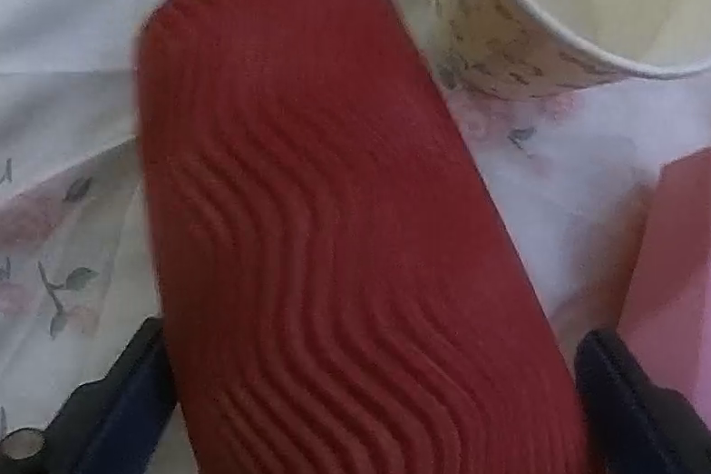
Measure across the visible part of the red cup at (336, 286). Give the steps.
Real size ≈ 6.3 cm
Edge pixels: (168, 345), (504, 228)
Apparent size = √((504 - 168)² + (345 - 228)²) = 356 px
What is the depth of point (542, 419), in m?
0.080
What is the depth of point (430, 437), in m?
0.072
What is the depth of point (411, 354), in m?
0.076
